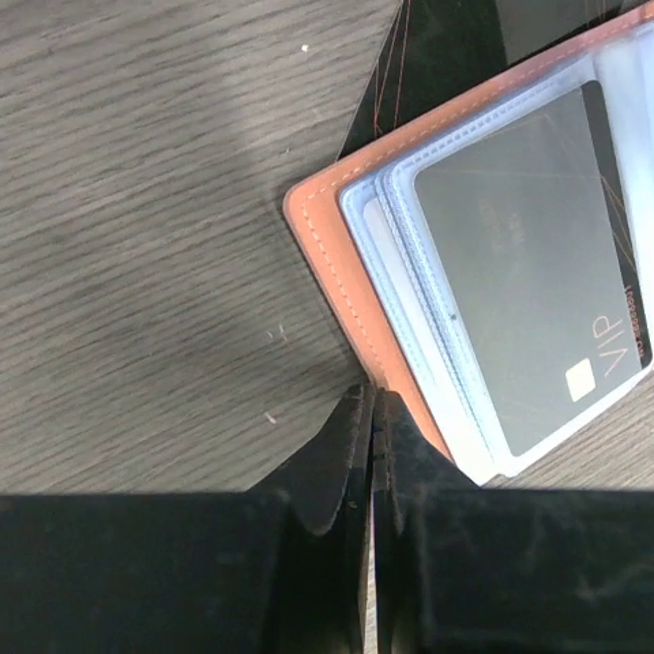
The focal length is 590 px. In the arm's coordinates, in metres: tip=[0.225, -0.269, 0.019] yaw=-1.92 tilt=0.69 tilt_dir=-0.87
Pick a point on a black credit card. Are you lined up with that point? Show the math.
Black credit card: pixel (522, 198)
Going straight down, the gripper lands at: (358, 392)
Offset right in the picture ≈ 0.037 m
Offset up in the picture ≈ 0.050 m
Picture right, in the arm's axes = (cos(yaw), sin(yaw)) = (cos(-1.92), sin(-1.92)) = (-0.342, -0.940)
Picture up, in the arm's axes = (-sin(yaw), cos(yaw)) = (0.940, -0.342)
Move = offset right * picture right + offset up * picture up = 0.037 * (-0.342, -0.940) + 0.050 * (0.940, -0.342) = (0.034, -0.052) m
New position = tip + move = (0.225, -0.269) + (0.034, -0.052) = (0.259, -0.321) m
Length of the move = sqrt(0.034^2 + (-0.052)^2) = 0.062 m
Lined up (within 0.02 m)? 0.062 >= 0.02, so no
